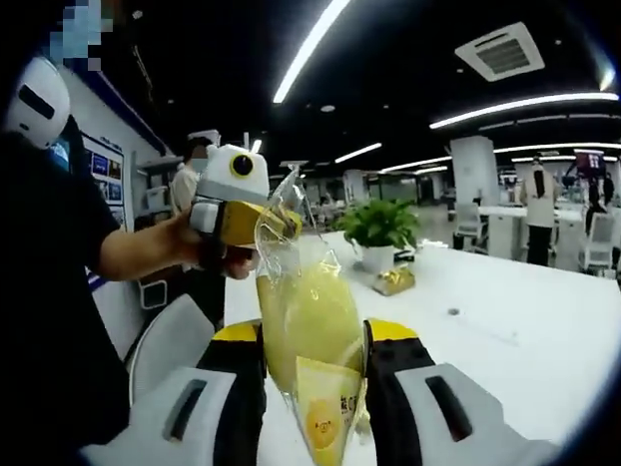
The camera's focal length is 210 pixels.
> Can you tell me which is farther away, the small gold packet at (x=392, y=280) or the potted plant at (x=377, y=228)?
The potted plant.
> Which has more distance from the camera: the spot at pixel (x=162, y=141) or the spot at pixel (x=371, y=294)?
The spot at pixel (x=162, y=141).
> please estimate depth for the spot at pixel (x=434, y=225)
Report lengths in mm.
4304 mm.
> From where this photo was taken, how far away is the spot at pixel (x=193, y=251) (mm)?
212 mm.
